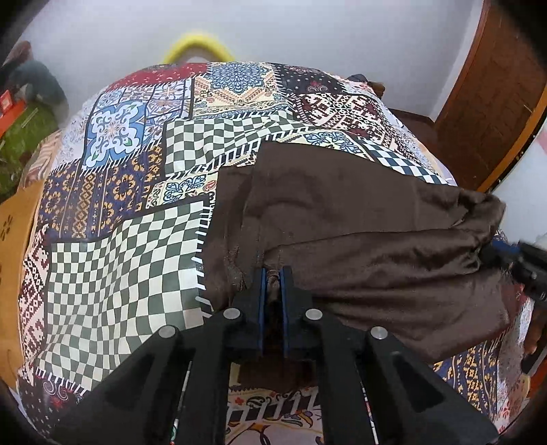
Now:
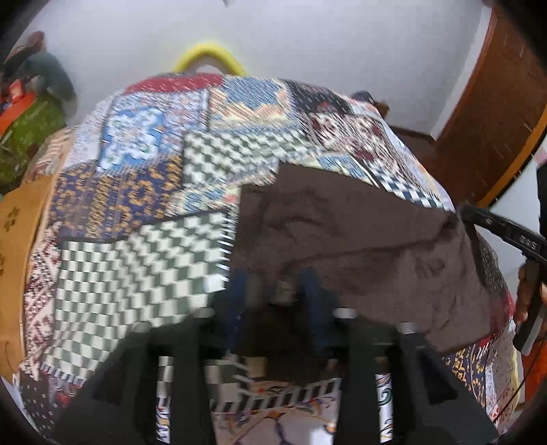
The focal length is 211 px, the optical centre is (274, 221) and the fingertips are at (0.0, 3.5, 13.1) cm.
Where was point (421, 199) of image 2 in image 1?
[423, 175]
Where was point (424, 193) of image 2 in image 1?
[426, 170]
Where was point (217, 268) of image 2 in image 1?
[192, 262]
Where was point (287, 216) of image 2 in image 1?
[271, 198]
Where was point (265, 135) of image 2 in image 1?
[251, 117]
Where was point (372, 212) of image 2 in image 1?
[369, 190]
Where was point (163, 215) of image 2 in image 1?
[144, 208]
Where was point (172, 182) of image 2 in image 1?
[154, 173]
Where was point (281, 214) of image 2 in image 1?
[264, 196]
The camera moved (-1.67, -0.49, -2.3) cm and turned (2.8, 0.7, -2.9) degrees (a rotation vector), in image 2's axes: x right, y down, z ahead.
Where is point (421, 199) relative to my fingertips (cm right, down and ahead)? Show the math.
Match in image 1: (423, 175)
Lens distortion: too large to triangulate
Depth by eye: about 21.9 cm
Right of the camera: about 18.6 cm
Down from the camera: about -2.8 cm
From the fingertips = (right, down, depth) - fingertips = (18.6, -2.8, 21.9) - (0.0, 3.5, 13.1) = (18.6, -6.3, 8.8) cm
Between the fingers? no
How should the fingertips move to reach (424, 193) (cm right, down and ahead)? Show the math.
Match in image 1: (426, 170)
Lens distortion: too large to triangulate
Depth by eye: about 22.8 cm
Right of the camera: about 20.1 cm
Down from the camera: about -3.7 cm
From the fingertips = (right, down, depth) - fingertips = (20.1, -3.7, 22.8) - (0.0, 3.5, 13.1) = (20.1, -7.2, 9.7) cm
Between the fingers? no
